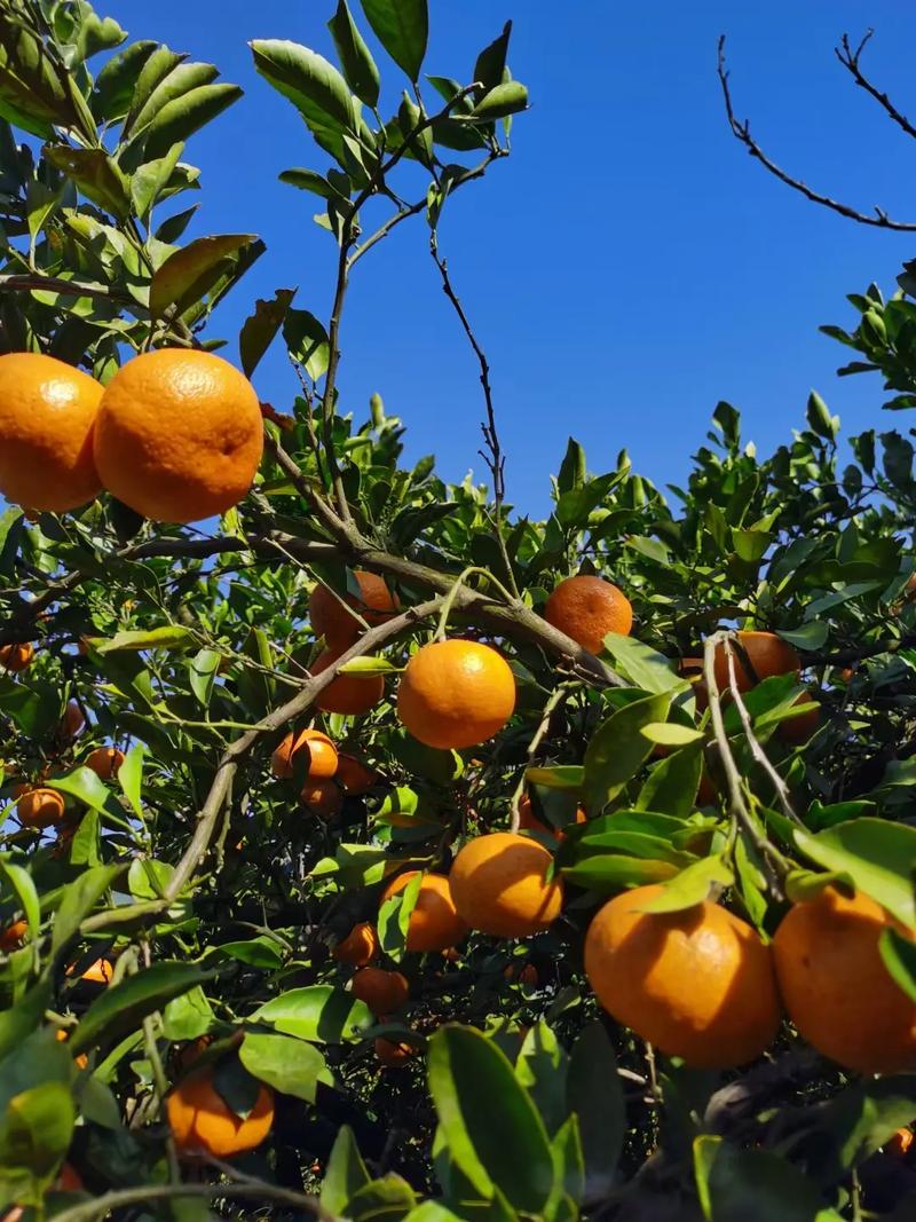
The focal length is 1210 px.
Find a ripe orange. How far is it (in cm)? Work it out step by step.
Location: (685, 980)
Opposite edges: (592, 922), (773, 1034)
Size in the image = √((773 − 592)² + (1034 − 922)²) = 213 px
Physical size ≈ 7.5 cm
Distance from the camera = focal length × physical size ÷ size in the image = 1210 × 7.5 ÷ 213 = 42.6 cm
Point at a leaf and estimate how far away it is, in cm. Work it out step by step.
Location: (489, 1119)
Opposite edges: (442, 1026), (537, 1212)
Size in the image = √((537 − 442)² + (1212 − 1026)²) = 209 px
Physical size ≈ 6.9 cm
Distance from the camera = focal length × physical size ÷ size in the image = 1210 × 6.9 ÷ 209 = 39.9 cm
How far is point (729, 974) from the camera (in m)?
0.419
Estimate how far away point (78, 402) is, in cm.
56.6
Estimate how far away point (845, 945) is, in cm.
40.0
